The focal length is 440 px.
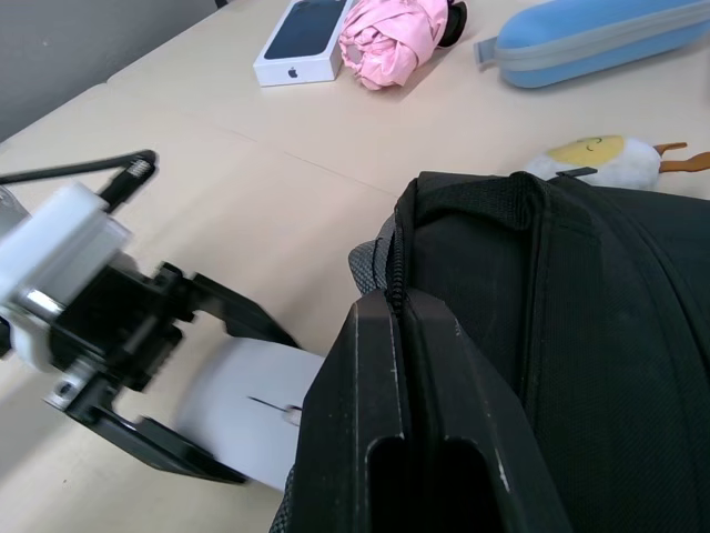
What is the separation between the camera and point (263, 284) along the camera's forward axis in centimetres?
30.6

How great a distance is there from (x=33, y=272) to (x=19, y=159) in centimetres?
47.5

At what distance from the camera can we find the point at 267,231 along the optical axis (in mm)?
341

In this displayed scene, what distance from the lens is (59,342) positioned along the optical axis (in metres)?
0.170

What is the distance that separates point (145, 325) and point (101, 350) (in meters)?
0.024

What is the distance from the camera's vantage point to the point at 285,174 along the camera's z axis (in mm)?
383

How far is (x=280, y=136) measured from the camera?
0.423 m

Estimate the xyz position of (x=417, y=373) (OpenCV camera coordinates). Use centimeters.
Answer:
(1.0, 1.7, 6.7)

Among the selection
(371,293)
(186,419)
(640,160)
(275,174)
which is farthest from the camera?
(275,174)

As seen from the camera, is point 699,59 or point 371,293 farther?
point 699,59

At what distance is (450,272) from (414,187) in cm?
4.4

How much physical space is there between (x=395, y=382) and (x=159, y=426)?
0.155 metres

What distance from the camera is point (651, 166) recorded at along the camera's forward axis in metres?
0.281

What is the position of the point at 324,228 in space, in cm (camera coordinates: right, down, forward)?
(-2.2, -2.8, 33.3)

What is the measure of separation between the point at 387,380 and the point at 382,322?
0.014 meters

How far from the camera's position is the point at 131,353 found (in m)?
0.187

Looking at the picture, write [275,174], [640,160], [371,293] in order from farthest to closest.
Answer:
[275,174], [640,160], [371,293]

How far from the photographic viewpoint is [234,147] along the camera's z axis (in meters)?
0.426

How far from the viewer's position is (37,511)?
0.765 feet

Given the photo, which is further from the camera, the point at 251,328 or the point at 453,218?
the point at 251,328

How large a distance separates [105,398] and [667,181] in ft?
1.127

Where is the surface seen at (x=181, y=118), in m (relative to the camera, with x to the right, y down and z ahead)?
(-0.193, -0.164, 0.486)

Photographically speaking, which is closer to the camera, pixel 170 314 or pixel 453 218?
pixel 453 218
